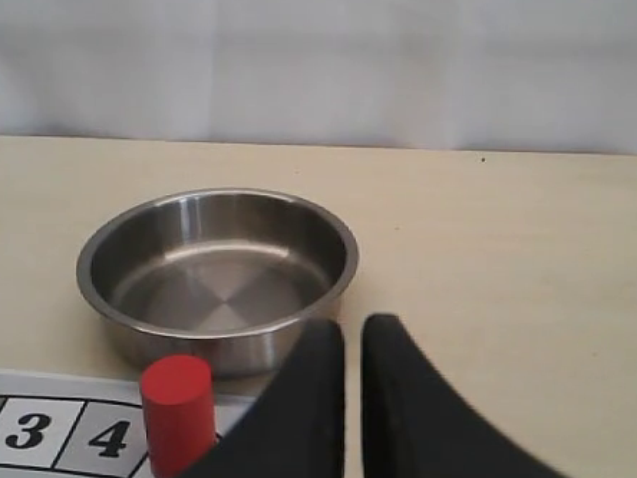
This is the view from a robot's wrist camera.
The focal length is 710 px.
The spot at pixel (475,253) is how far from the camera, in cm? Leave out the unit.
54.8
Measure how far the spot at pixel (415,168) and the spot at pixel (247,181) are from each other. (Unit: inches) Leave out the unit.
6.4
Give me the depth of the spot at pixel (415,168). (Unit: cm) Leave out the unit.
67.7
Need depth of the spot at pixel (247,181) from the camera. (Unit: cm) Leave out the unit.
64.6
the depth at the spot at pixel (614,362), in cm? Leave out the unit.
44.3
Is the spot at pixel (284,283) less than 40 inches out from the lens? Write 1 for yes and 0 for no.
1
